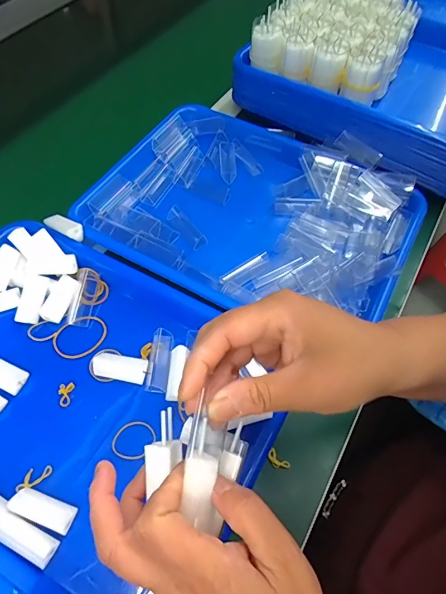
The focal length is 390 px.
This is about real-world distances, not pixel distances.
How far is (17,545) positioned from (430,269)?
1.186 meters

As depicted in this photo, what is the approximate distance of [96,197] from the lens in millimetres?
425

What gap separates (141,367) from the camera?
13.66 inches

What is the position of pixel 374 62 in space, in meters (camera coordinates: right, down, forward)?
(0.157, -0.243, 0.407)

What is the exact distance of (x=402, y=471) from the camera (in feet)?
1.146

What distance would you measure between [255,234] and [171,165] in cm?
13.7

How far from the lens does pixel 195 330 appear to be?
35.5 cm

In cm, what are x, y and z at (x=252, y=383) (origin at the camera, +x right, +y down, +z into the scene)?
(1.6, 4.5, 20.6)

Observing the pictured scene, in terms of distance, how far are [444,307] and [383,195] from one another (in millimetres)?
937

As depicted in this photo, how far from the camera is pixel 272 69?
1.525 feet

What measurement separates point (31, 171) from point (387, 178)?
534 mm

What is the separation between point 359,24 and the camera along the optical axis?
1.450 feet

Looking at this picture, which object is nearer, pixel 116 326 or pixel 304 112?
pixel 116 326

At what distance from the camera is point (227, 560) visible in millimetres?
184

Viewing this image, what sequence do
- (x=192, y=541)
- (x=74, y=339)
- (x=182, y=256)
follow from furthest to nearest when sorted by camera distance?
(x=182, y=256)
(x=74, y=339)
(x=192, y=541)

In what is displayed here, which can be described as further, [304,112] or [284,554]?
[304,112]

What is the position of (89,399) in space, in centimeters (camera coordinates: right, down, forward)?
(-11.5, 8.8, 33.8)

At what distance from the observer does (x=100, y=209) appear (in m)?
0.420

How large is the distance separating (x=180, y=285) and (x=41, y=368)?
0.144m

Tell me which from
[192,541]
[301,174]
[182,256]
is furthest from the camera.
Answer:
[301,174]

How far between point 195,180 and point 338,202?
0.167m

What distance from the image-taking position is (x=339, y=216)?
0.423 metres
